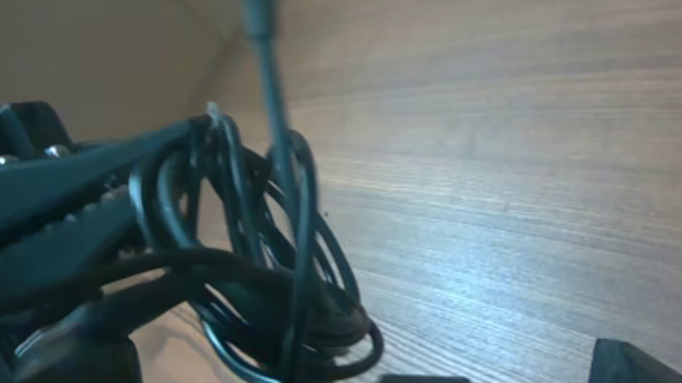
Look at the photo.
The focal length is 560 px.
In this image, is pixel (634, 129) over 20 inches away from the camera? No.
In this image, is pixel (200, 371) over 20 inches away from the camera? Yes.
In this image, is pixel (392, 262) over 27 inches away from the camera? No.
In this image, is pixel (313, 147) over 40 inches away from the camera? No.
